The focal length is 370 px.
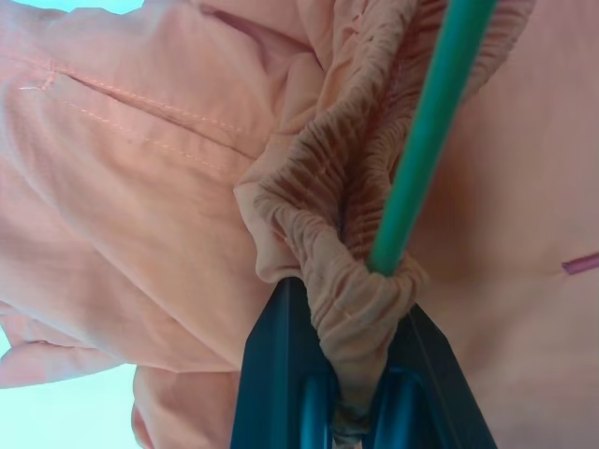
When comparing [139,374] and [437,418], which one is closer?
[437,418]

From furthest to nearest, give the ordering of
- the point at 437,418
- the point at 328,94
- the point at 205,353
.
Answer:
the point at 205,353 > the point at 328,94 > the point at 437,418

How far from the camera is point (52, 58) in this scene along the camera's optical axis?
0.11 meters

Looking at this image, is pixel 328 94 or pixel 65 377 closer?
pixel 328 94

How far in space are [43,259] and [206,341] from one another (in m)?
0.06

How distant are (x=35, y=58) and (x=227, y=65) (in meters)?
0.06

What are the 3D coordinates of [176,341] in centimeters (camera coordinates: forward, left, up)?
(11.4, 3.8, -3.6)

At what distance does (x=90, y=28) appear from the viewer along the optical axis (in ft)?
0.35

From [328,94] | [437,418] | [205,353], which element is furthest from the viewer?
[205,353]

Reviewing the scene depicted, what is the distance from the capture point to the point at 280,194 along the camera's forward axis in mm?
69

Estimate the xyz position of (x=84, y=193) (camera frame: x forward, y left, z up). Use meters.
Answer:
(0.110, 0.064, 0.010)

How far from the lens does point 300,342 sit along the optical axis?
6.0 centimetres

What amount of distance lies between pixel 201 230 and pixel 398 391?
6.7 centimetres

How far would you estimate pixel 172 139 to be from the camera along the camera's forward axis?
0.349ft

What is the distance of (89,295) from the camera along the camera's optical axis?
0.386 feet

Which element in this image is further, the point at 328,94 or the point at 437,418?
the point at 328,94

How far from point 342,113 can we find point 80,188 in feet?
0.28

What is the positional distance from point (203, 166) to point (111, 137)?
30 millimetres

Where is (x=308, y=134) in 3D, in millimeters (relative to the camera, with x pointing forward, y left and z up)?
(67, -2, 17)

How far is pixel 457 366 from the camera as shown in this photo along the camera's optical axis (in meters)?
0.06

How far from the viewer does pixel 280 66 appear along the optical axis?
10.3 cm

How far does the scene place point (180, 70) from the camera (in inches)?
4.11
